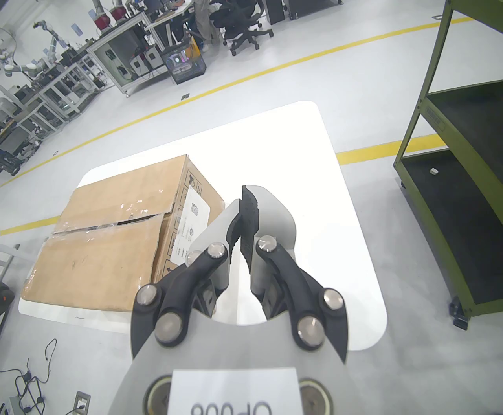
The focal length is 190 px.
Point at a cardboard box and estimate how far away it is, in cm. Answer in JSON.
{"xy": [124, 229], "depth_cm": 28.6}
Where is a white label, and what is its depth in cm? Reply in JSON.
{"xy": [257, 391], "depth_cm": 4.5}
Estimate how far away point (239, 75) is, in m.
2.224
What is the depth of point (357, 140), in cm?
115.5
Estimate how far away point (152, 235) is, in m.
0.261
